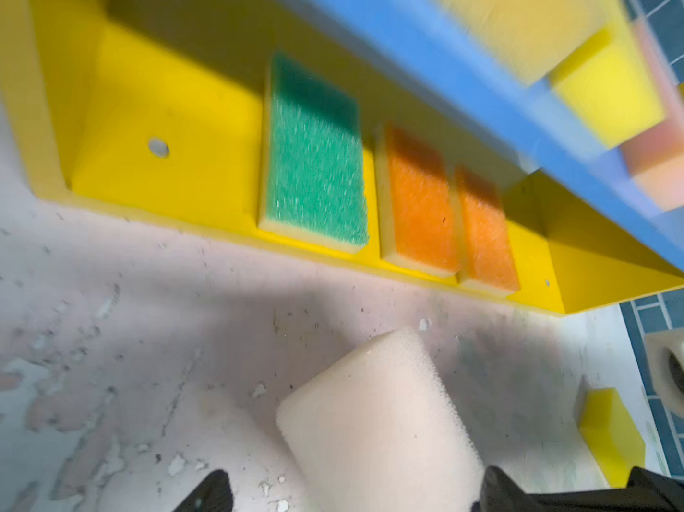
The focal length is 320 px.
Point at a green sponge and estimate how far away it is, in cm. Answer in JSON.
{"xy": [312, 202], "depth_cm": 19.6}
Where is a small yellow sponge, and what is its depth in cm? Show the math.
Position in the image: (603, 82)
Edge pixels: (551, 85), (639, 49)
Size in the image = √((639 − 551)² + (85 − 49)²) = 95 px
True size ≈ 3.9 cm
Distance = focal length × true size / size in the image = 320 × 3.9 / 95 = 13.1 cm
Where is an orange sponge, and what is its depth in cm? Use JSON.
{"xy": [487, 262], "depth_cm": 29.7}
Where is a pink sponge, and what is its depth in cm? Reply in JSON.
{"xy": [670, 166], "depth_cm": 19.0}
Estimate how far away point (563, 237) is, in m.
0.426
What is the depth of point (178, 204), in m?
0.170
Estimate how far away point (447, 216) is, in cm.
27.6
